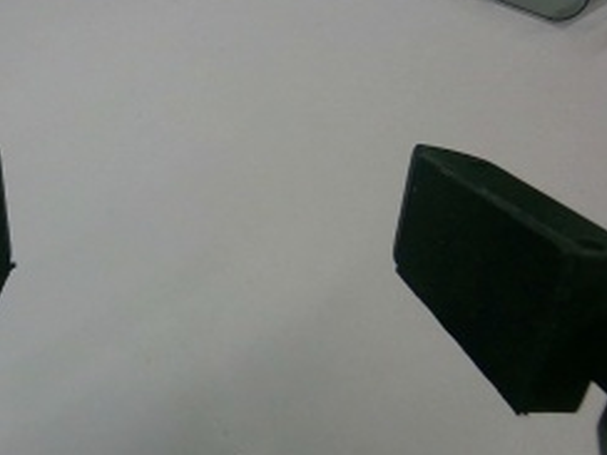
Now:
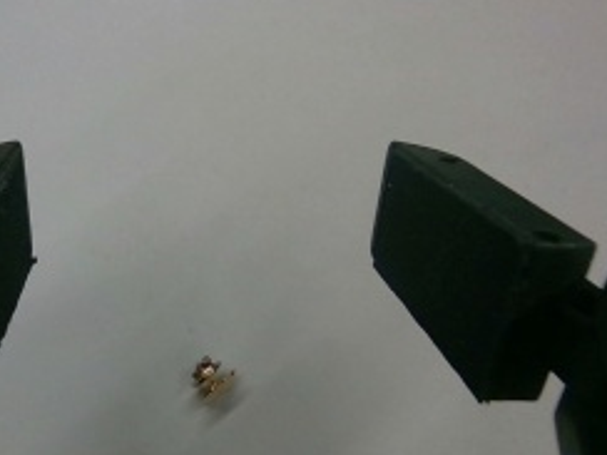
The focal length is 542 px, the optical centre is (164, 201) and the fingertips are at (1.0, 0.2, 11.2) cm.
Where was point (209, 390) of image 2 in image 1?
out of view
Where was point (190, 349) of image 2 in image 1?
[223, 451]
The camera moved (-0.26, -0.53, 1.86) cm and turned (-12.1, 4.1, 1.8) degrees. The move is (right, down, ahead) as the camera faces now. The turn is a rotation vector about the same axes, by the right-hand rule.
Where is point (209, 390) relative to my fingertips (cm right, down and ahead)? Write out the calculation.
Match in image 1: out of view, so can't triangulate
Depth by eye: about 16.8 cm
Right of the camera = (x - centre x) * depth / focal length = (209 - 164) * 16.8 / 542 = 1.4 cm
Down from the camera = (y - centre y) * depth / focal length = (390 - 201) * 16.8 / 542 = 5.9 cm
Offset = (right, down, depth) - fingertips = (1.4, 5.9, 16.8) - (1.0, 0.2, 11.2) = (0.4, 5.7, 5.6) cm
Would closing now pinch that exact spot? no
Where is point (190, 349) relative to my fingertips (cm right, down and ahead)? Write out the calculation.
Match in image 1: (223, 451)
Lens distortion: small
With the camera's turn undone = (223, 451) rotated by (12.1, -4.1, -1.8) degrees = (187, 321)
Disparity in y = 321 - 349 = -28 px
Pixels from centre = 321 - 201 = 120 px
Depth = (focal length * move down - pixels from centre * move ahead) / disparity = (542 * (-0.53) - 120 * 1.86) / (-28) = (-287.26 - 223.2) / (-28) = -510.46 / (-28) = 18.2 cm
Right of the camera = (x - centre x) * depth / focal length = (190 - 164) * 18.2 / 542 = 0.9 cm
Down from the camera = (y - centre y) * depth / focal length = (349 - 201) * 18.2 / 542 = 5.0 cm
Offset = (right, down, depth) - fingertips = (0.9, 5.0, 18.2) - (1.0, 0.2, 11.2) = (-0.1, 4.8, 7.0) cm
Would closing now pinch that exact spot? no
